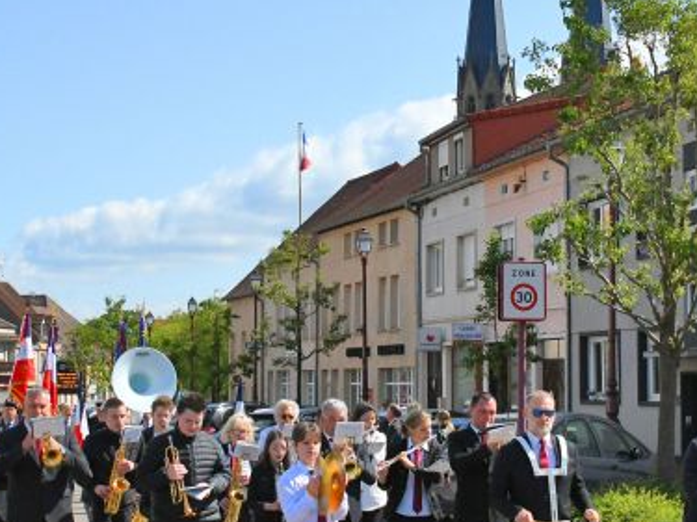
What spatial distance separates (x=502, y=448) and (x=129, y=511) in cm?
454

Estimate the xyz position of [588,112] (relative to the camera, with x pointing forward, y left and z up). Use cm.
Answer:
(2107, -321, 199)

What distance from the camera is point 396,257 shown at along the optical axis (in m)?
50.4

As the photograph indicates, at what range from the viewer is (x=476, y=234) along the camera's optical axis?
42.4 meters

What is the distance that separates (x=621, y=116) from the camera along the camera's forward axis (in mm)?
21020

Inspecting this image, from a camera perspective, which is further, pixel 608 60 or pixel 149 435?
pixel 608 60

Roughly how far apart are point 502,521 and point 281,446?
203 centimetres

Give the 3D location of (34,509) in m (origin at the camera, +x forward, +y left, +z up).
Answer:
(11.40, 2.28, -1.81)

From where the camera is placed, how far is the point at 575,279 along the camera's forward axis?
71.0 ft

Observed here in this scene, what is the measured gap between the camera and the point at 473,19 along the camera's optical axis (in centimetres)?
7931

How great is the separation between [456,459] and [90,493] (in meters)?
3.34

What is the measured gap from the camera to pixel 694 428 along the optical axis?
30.0 m

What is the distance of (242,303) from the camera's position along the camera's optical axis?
7708 cm

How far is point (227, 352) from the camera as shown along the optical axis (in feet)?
260

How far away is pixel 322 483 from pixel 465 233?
33.7 metres

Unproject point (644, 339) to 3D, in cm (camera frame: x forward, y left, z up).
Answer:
(3213, -604, -160)

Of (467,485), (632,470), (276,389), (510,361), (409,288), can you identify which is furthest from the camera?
(276,389)

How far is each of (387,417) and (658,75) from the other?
6.55 m

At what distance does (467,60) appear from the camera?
78619 mm

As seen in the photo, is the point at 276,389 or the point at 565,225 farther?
the point at 276,389

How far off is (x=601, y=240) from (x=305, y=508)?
10.9 meters

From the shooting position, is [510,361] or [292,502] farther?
[510,361]

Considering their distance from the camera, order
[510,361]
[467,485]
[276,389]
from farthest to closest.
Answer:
[276,389] → [510,361] → [467,485]
